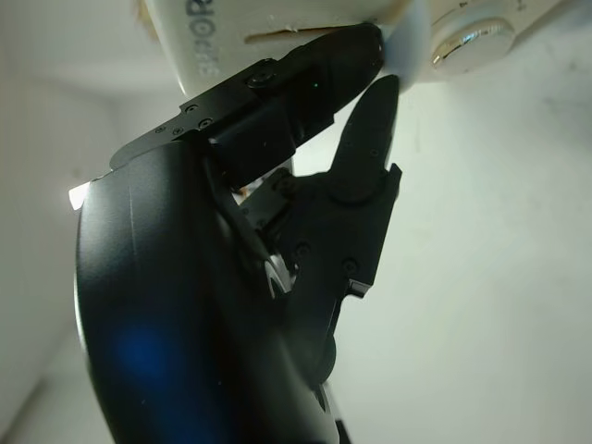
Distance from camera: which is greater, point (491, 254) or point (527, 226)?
Point (491, 254).
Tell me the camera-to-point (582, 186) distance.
4.4 inches.
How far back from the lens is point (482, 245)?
6.4 inches.
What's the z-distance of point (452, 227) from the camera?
7.1 inches.
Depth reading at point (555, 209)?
4.8 inches.
